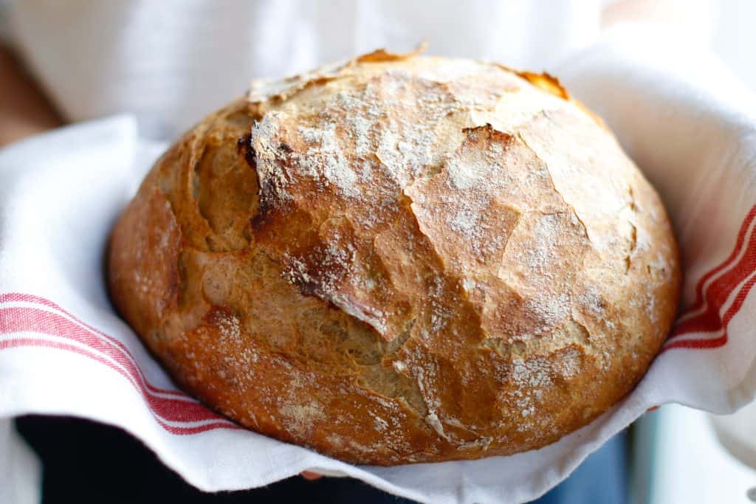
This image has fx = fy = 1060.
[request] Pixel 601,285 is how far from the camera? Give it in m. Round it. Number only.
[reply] 0.45
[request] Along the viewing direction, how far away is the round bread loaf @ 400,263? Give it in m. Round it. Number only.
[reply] 0.43
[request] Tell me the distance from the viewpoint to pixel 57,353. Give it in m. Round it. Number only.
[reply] 0.42
